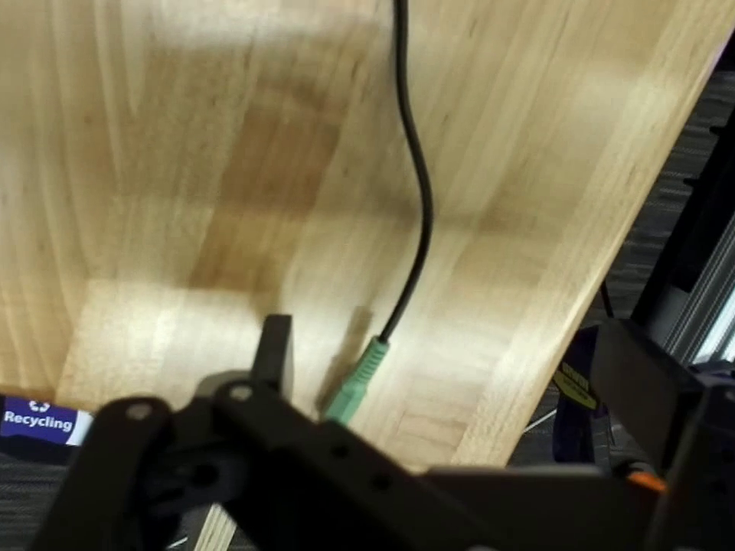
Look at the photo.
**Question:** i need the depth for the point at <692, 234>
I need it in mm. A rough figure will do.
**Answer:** About 360 mm

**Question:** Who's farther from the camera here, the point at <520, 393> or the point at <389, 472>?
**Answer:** The point at <520, 393>

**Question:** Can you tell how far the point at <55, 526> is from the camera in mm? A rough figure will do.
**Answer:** About 78 mm

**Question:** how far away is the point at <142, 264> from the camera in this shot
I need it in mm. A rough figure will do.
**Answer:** About 161 mm

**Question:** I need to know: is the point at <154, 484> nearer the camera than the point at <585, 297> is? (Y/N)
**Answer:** Y

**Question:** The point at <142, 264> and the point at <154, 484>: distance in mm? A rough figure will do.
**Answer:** About 81 mm

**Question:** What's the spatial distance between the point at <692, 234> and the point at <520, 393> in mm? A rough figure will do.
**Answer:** About 224 mm

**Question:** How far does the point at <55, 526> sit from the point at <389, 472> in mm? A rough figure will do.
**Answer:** About 48 mm

